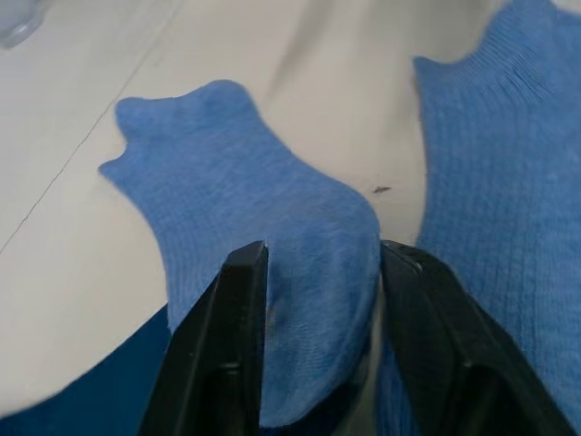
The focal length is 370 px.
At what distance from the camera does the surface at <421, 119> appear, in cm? 16 cm.
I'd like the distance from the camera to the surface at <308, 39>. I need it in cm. 25 cm.
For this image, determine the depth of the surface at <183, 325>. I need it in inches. 3 in.
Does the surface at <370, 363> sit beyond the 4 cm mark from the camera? Yes.
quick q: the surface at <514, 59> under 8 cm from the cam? No.
